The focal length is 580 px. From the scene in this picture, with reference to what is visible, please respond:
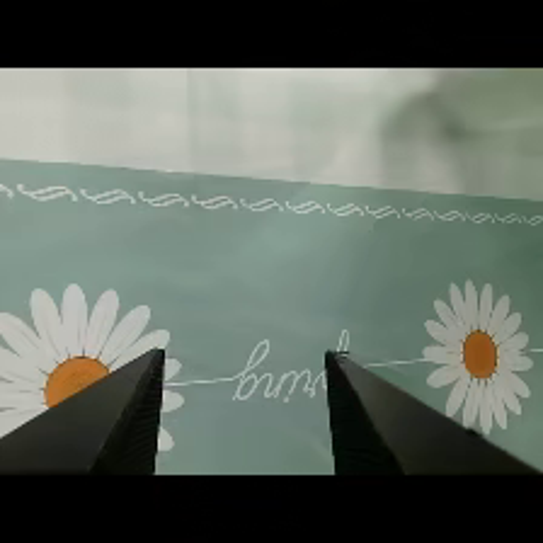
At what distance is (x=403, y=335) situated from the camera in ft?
1.445

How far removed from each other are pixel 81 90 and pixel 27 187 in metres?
0.071

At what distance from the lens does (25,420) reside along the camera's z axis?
0.311 m

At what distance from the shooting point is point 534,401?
0.494 meters

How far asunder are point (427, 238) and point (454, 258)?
0.031m

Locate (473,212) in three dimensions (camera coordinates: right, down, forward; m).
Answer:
(0.189, -0.059, 0.497)

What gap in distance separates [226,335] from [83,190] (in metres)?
0.125

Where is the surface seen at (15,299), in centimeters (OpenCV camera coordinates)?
(-12.9, 1.0, 31.7)

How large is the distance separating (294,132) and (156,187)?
0.118m

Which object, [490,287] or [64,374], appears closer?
[64,374]

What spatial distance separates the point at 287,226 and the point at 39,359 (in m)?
0.185

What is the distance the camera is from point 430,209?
474mm

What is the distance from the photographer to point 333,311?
0.414 meters

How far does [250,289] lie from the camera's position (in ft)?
1.265

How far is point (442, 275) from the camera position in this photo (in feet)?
1.539

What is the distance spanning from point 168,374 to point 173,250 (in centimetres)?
7.7

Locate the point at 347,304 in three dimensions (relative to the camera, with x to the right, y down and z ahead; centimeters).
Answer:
(6.8, 1.7, 42.1)

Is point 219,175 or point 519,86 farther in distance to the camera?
point 519,86

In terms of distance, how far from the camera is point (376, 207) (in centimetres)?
44.8

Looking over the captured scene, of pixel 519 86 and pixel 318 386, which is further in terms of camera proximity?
pixel 519 86

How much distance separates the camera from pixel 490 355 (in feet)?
1.574
